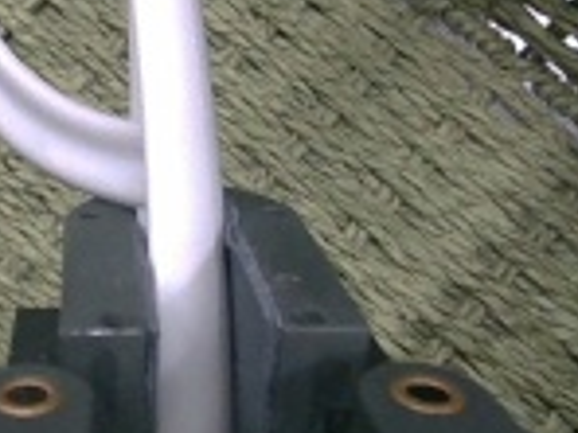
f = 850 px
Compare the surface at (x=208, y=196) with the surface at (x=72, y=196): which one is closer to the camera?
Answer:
surface at (x=208, y=196)
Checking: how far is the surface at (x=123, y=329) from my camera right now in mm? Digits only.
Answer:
67
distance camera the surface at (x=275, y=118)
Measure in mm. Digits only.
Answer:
206
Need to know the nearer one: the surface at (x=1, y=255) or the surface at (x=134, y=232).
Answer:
surface at (x=134, y=232)
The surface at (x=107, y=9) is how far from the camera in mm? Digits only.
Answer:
208
